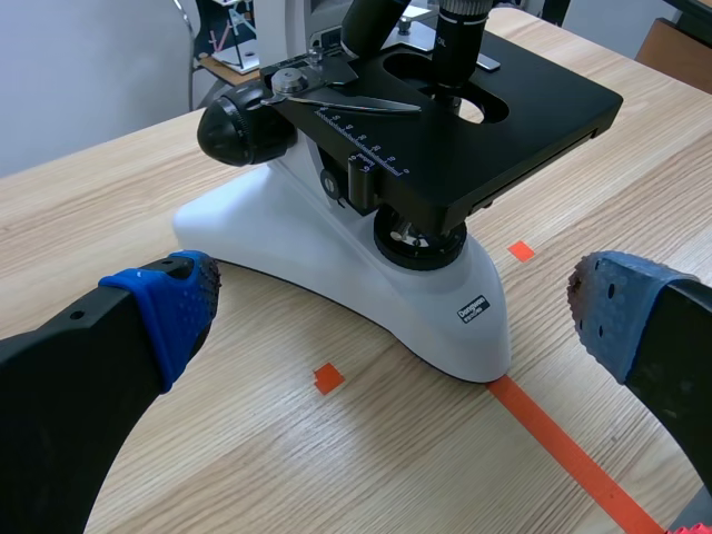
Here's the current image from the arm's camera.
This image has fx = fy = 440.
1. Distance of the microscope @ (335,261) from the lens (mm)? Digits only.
323
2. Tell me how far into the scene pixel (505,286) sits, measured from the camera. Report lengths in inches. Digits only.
14.9
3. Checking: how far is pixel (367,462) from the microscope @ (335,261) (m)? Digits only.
0.139
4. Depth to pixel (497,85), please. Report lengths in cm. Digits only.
22.8
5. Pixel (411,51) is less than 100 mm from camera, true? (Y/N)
N.
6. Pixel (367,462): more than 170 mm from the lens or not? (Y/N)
Y.
